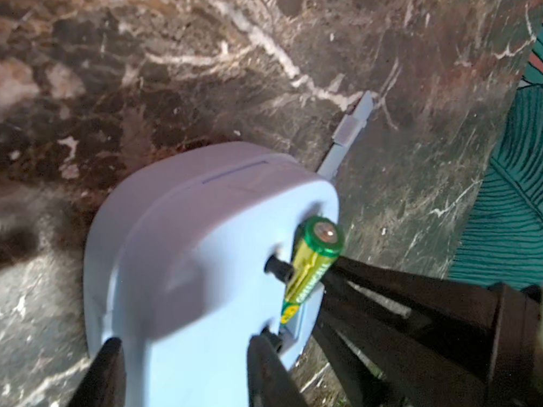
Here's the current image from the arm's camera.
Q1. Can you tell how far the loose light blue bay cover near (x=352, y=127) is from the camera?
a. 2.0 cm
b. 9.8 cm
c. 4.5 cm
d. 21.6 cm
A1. d

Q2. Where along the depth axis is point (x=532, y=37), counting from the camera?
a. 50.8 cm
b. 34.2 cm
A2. a

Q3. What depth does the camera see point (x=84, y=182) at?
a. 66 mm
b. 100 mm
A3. b

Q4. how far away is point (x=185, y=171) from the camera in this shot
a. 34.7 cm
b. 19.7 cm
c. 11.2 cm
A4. c

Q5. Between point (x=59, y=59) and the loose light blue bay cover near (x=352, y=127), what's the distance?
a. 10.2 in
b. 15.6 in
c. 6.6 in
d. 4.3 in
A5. c

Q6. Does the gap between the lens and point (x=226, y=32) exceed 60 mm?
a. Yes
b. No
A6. a

